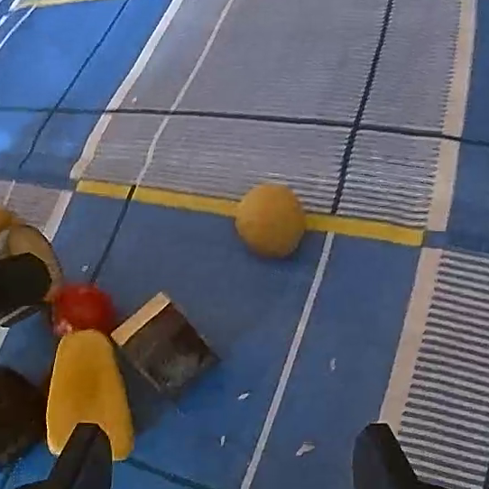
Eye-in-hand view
Input: If the tan ball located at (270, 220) got shoved toward the red fruit located at (79, 305), would it move to the right from the camera's view?
Output: No
Input: If the red fruit located at (79, 305) were pushed straight toward the tan ball, which way would it move from the camera's view, right or left?
Output: Right
Input: When handing tools across in bottom-to-top image order, which of the red fruit located at (79, 305) or the tan ball passes over first?
Output: The red fruit
Input: A scanner reads this picture one horizontal line at a time, beginning with the top line. Which of the red fruit located at (79, 305) or the tan ball does it reach first?
Output: The tan ball
